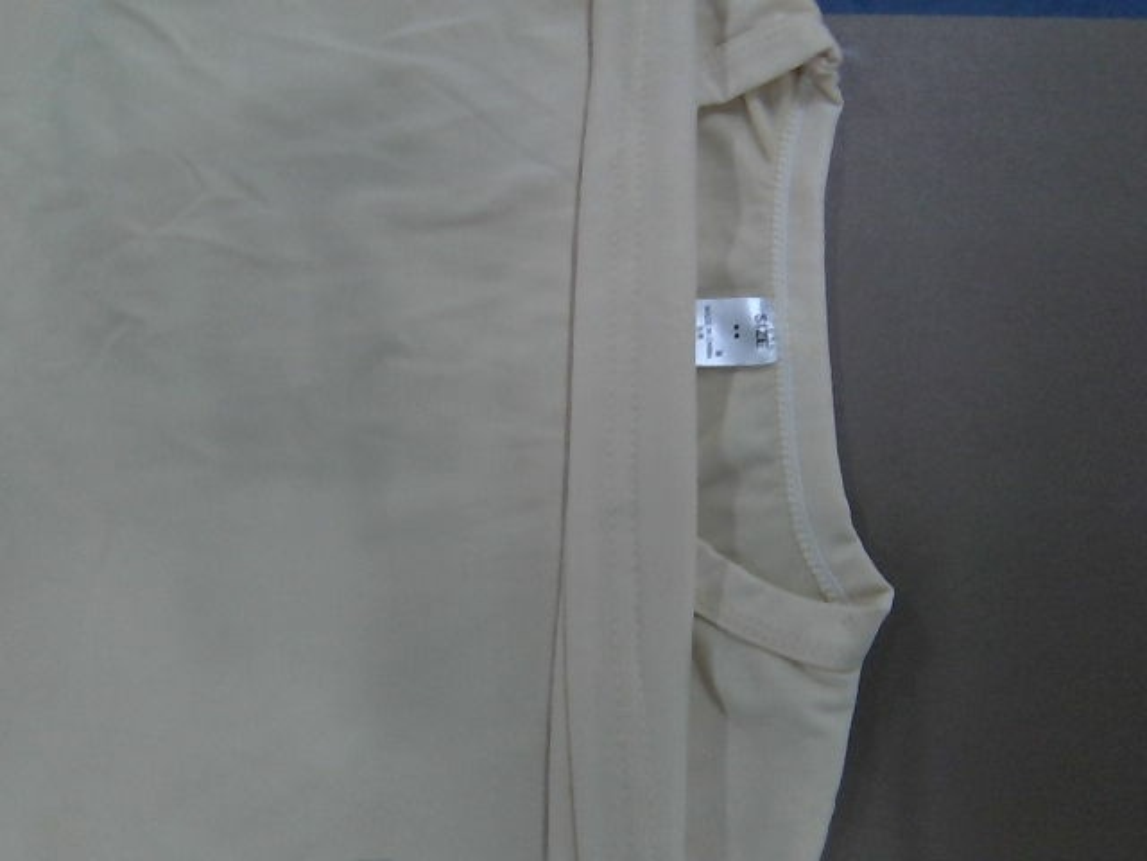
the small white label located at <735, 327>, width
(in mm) About 23 millimetres.
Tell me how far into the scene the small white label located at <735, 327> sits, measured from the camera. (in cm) About 24.7 centimetres.
